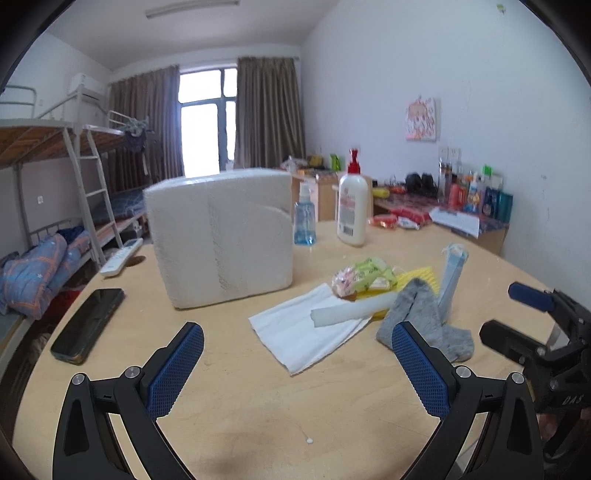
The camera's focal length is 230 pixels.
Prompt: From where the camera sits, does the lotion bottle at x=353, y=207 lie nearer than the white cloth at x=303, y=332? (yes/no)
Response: No.

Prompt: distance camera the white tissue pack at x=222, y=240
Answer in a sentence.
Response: The white tissue pack at x=222, y=240 lies at roughly 0.258 metres from the camera.

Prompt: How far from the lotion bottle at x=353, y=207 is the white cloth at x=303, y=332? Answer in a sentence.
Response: The lotion bottle at x=353, y=207 lies at a distance from the white cloth at x=303, y=332 of about 0.289 metres.

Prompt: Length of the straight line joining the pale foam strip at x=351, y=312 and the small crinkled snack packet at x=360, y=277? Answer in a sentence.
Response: The distance from the pale foam strip at x=351, y=312 to the small crinkled snack packet at x=360, y=277 is 0.049 metres.

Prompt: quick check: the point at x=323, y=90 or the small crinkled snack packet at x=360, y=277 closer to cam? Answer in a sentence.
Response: Between the point at x=323, y=90 and the small crinkled snack packet at x=360, y=277, the one closer to the camera is the small crinkled snack packet at x=360, y=277.

